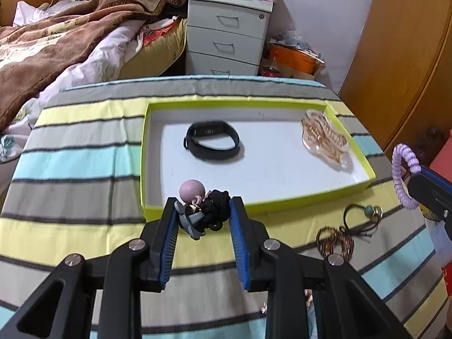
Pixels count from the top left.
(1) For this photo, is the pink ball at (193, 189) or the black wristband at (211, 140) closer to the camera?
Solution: pink ball
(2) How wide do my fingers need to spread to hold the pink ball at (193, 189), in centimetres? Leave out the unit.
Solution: 1.5
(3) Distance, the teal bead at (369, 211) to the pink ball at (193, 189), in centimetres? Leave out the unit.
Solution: 23.5
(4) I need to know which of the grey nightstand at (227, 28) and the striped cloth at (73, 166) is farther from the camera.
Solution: grey nightstand
